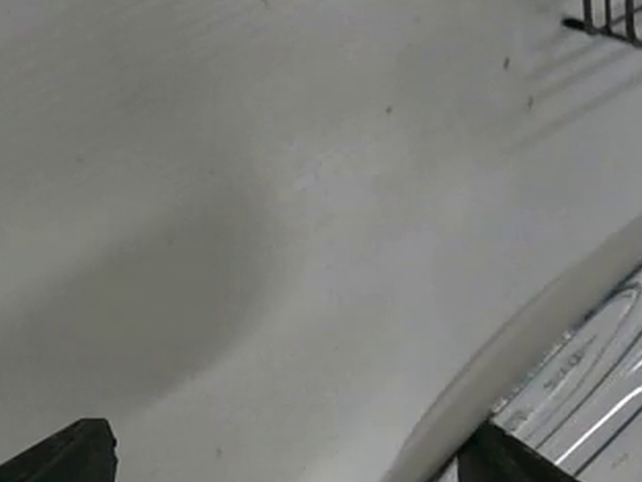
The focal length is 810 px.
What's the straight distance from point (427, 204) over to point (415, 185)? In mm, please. 12 millimetres
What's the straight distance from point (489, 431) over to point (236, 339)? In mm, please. 212 millimetres
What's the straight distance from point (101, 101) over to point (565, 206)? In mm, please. 262 millimetres
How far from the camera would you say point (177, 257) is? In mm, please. 308 millimetres
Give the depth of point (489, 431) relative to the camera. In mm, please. 130 millimetres
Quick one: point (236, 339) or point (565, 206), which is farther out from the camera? point (565, 206)
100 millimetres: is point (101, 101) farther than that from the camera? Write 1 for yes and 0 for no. 1
